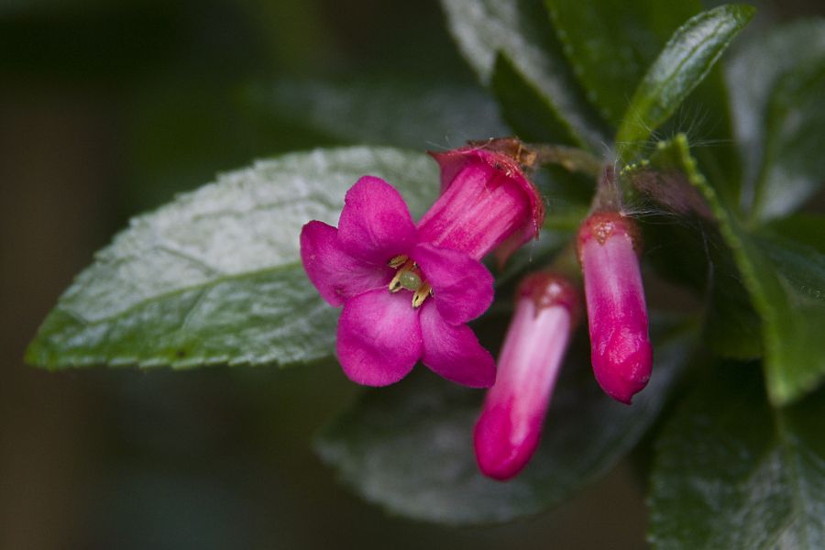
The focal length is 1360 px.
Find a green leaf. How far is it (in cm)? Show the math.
Position in the image: (220, 269)
Opposite edges: (37, 364), (433, 162)
Span in the image = √((433 - 37)² + (364 - 162)²) = 445 px
Actual span ≈ 3.4 cm
Depth = focal length · actual span / span in the image = 1360 · 3.4 / 445 = 10.4 cm
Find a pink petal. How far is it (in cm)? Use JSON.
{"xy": [379, 337], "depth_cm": 9.3}
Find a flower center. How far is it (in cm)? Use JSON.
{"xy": [409, 280], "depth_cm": 9.5}
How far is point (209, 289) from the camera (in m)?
0.104
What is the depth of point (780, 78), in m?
0.131
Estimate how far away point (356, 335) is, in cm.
9.3
